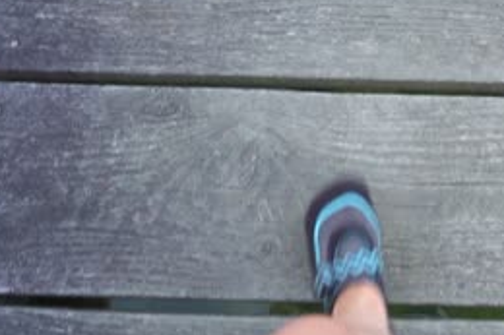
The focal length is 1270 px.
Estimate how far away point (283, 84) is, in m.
1.905
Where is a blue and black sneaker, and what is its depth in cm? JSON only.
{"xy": [344, 241], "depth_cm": 185.5}
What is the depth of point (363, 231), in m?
1.857
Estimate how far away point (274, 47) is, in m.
1.891
